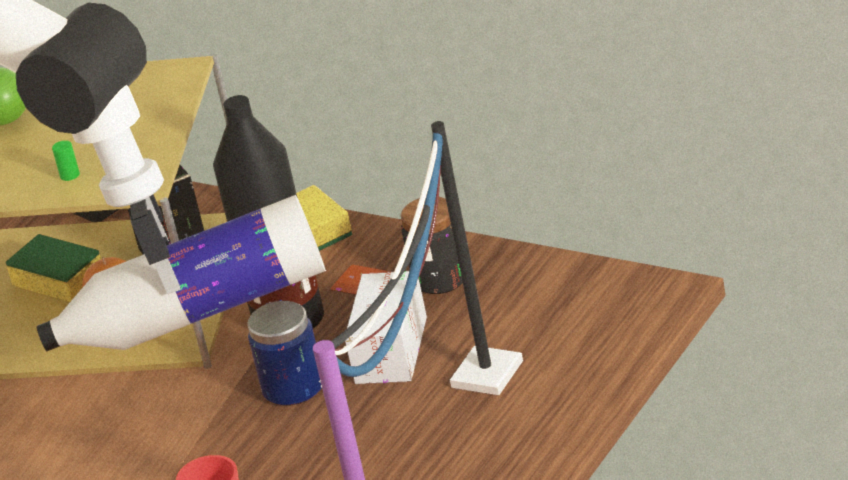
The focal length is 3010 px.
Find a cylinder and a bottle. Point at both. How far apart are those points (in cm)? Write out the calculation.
Cylinder: at (65, 160), depth ≈ 351.6 cm
Bottle: at (201, 276), depth ≈ 319.8 cm
Gap across the image ≈ 22.5 cm
Depth gap = 351.6 − 319.8 = 31.8 cm
Distance = √(gap across the image² + depth gap²) = √(22.5² + 31.8²) = 39.0 cm
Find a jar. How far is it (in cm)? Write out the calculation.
Pixel: (284, 352)
Edge pixels: (272, 302), (297, 403)
Apparent size = √((297 − 272)² + (403 − 302)²) = 104 px
Physical size ≈ 12.1 cm
Distance from the camera = focal length × physical size / apparent size = 3010 × 12.1 / 104 = 350.2 cm
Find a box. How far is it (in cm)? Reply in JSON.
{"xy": [406, 339], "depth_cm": 348.8}
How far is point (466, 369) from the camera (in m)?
3.477
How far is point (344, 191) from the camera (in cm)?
504.2
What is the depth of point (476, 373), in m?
3.467
